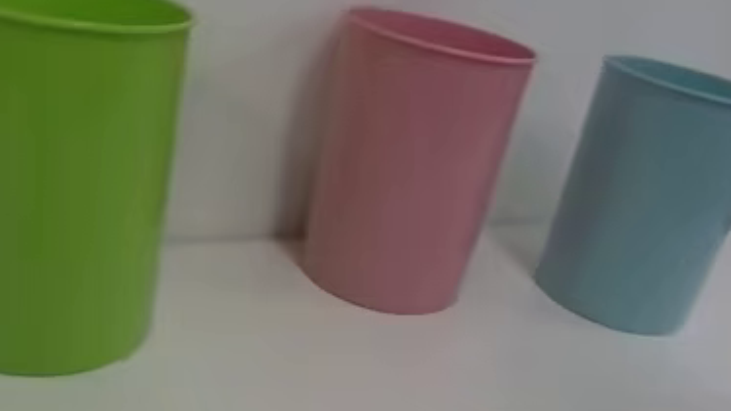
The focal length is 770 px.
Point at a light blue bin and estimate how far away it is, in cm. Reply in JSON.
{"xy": [653, 177], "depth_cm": 64.2}
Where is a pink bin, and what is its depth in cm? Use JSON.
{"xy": [417, 137], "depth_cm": 57.2}
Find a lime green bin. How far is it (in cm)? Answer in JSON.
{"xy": [47, 137], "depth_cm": 40.5}
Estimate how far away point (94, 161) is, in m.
0.422
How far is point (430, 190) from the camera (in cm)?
59.3
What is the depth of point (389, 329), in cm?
61.7
